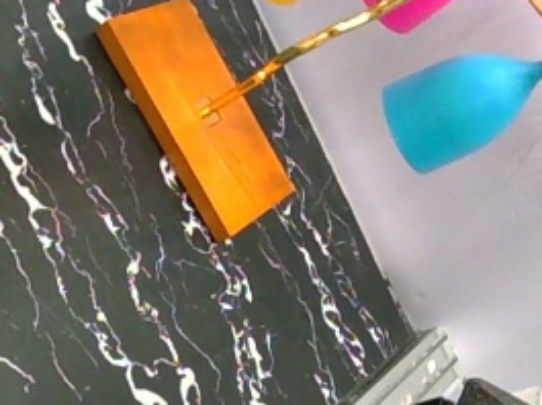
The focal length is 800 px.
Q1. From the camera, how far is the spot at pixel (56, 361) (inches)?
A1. Estimated at 21.4 inches.

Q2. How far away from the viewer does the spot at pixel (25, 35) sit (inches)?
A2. Estimated at 25.0 inches.

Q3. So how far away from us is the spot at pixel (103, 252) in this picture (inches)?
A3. Somewhere near 24.1 inches.

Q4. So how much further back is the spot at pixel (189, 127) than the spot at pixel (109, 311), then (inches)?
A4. It's 4.5 inches deeper.

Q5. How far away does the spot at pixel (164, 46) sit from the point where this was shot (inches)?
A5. It's about 28.5 inches away.

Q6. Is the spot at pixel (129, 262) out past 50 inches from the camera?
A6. Nope.

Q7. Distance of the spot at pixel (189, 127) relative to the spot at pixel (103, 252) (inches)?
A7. ~6.0 inches

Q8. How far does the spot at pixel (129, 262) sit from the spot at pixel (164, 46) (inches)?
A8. I'd say 8.3 inches.

